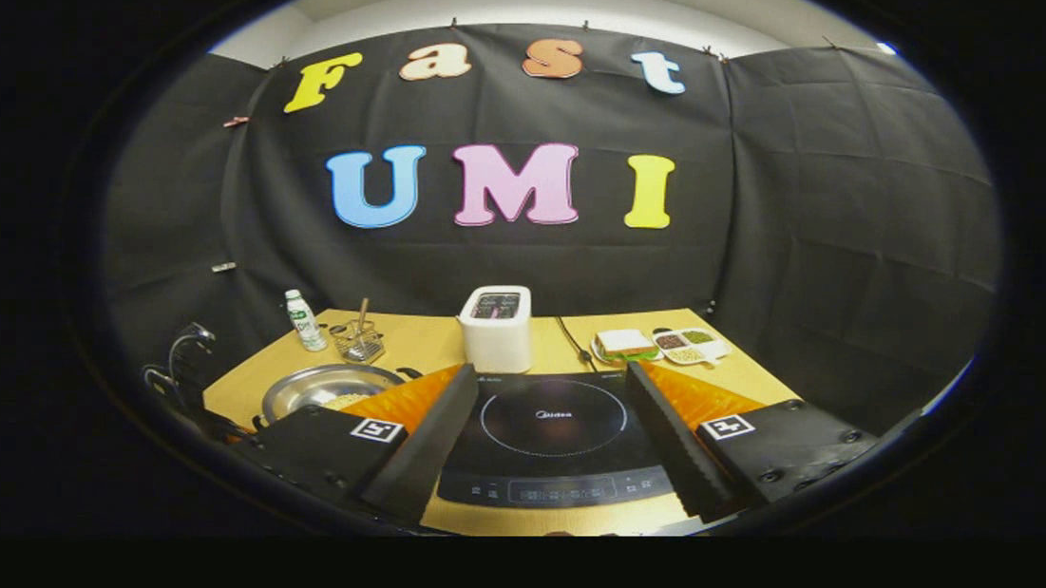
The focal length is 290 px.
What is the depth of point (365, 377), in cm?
42.3
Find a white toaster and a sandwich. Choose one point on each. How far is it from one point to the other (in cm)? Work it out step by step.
White toaster: pixel (495, 315), depth ≈ 52.4 cm
Sandwich: pixel (621, 344), depth ≈ 57.6 cm
Difference in the image plane ≈ 26.6 cm
Depth difference = 57.6 − 52.4 = 5.2 cm
Distance = √(difference in the image plane² + depth difference²) = √(26.6² + 5.2²) = 27.1 cm
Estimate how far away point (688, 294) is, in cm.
101.7
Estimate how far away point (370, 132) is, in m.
0.658
